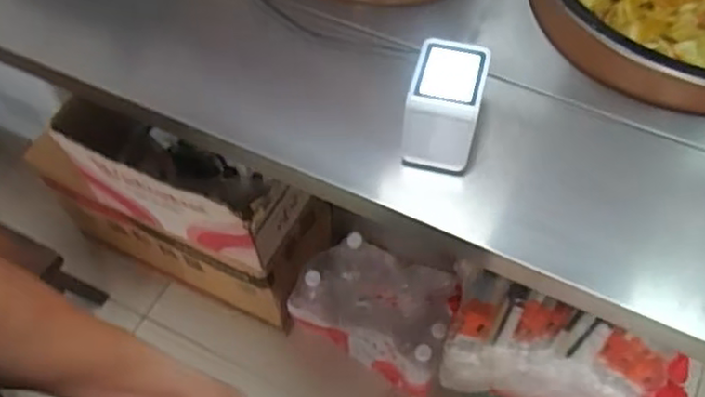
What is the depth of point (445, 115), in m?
0.801
